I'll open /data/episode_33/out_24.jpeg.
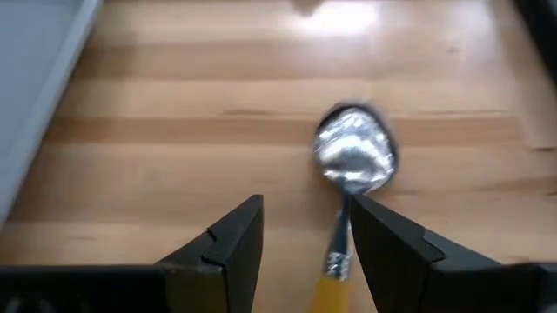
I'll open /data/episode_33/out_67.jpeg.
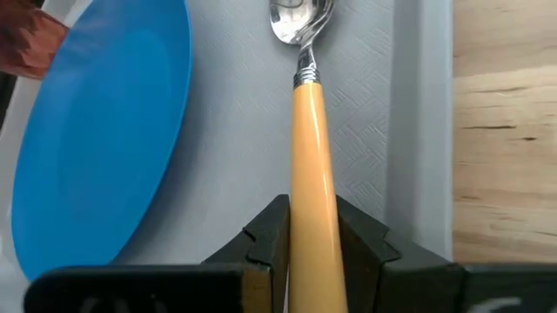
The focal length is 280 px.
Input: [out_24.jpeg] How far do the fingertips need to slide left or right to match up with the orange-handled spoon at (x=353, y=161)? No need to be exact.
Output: 1 inch right
